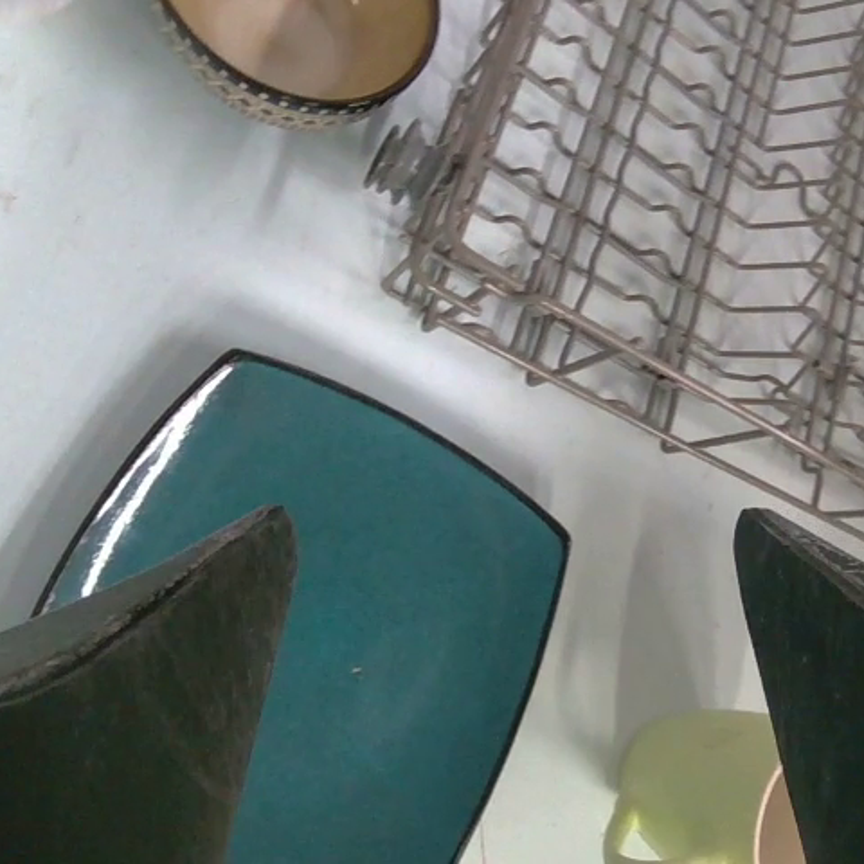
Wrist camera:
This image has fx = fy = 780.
quick depth q: does the yellow-green mug at x=702, y=801 need to go farther from the cam or closer to the cam to get to the dish rack at x=776, y=207?
Farther.
To put the dish rack at x=776, y=207 at the teal square plate at x=432, y=553, which way in the frame must it move? Answer with up or down.
Down.
Relative to the yellow-green mug at x=702, y=801, which way is the teal square plate at x=432, y=553 in the photo: right or left?
Left.
